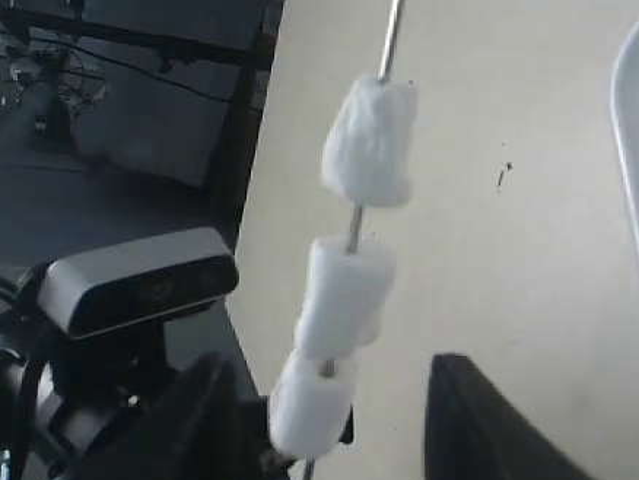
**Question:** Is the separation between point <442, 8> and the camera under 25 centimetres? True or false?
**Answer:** false

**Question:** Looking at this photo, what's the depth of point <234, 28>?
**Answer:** 177.7 centimetres

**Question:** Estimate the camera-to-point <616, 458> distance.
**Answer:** 26.1 centimetres

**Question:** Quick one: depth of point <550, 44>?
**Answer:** 32.6 centimetres

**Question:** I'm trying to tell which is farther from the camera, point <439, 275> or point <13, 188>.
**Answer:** point <13, 188>

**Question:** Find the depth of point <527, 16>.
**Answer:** 34.7 centimetres

